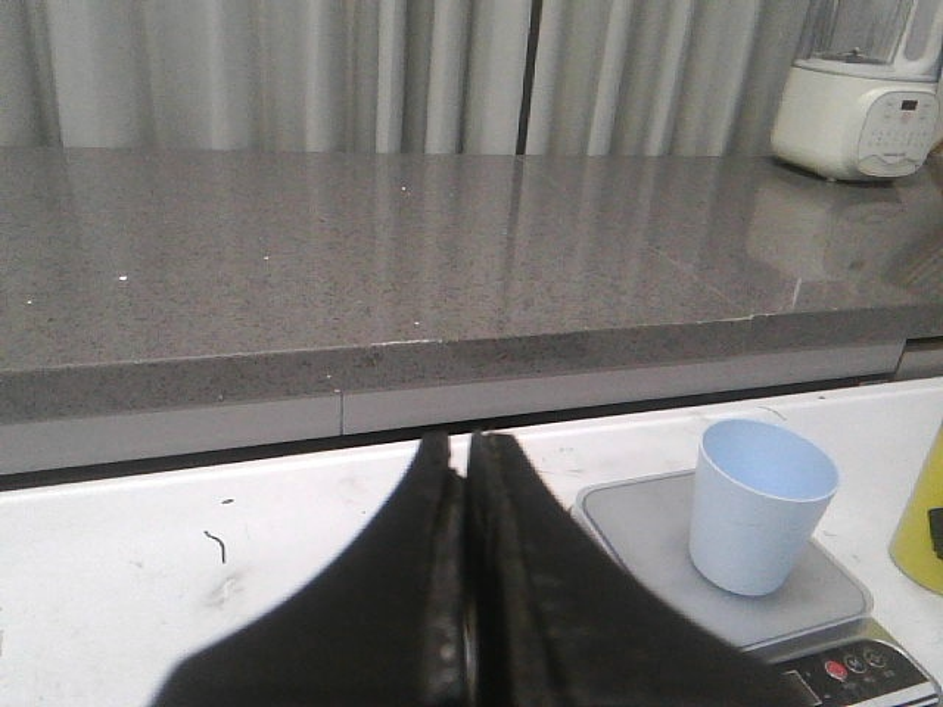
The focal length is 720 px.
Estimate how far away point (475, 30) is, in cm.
113.0
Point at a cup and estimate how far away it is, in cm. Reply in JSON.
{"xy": [761, 541], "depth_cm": 40.2}
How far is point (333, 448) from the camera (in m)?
0.602
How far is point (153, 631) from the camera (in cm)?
42.0
